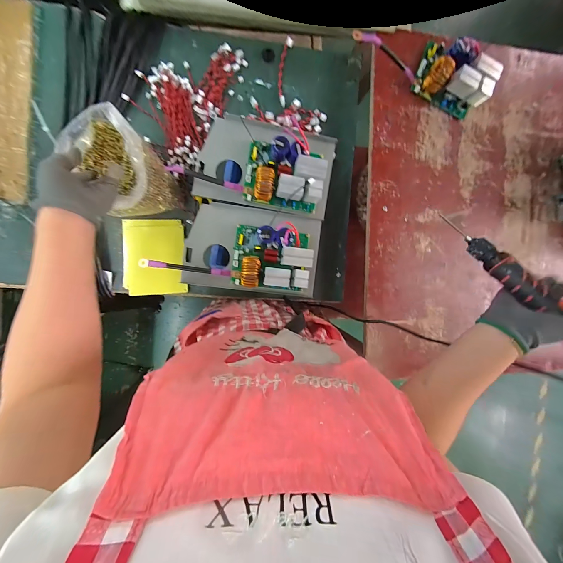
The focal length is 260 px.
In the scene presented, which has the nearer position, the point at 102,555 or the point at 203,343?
the point at 102,555

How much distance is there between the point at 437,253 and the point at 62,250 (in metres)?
0.705

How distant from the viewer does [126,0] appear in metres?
0.563

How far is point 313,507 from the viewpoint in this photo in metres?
0.165

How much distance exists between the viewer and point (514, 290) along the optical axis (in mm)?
383

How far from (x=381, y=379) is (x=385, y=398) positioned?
0.037m

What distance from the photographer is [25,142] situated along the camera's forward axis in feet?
1.790

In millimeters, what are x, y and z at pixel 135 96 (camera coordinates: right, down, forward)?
(-319, -404, 561)

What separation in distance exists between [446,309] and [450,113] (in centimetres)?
45.8

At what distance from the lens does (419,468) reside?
7.57 inches

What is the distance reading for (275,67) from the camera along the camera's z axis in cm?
60.1

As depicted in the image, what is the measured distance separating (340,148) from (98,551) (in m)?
0.723

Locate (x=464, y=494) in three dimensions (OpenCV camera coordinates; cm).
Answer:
(12.2, 14.2, 17.2)

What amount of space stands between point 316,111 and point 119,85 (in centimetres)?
43.2

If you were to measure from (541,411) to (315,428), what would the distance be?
91.13 inches

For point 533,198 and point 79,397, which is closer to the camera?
point 79,397

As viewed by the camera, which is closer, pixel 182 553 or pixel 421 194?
pixel 182 553

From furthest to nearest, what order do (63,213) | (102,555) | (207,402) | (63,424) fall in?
1. (63,213)
2. (63,424)
3. (207,402)
4. (102,555)

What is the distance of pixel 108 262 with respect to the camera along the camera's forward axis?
56.7 cm

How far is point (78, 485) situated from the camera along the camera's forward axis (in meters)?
0.159

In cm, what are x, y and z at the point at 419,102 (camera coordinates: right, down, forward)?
(31.7, -41.0, 59.1)

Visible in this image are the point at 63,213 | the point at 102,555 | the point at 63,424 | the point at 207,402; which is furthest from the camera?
the point at 63,213

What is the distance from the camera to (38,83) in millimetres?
542
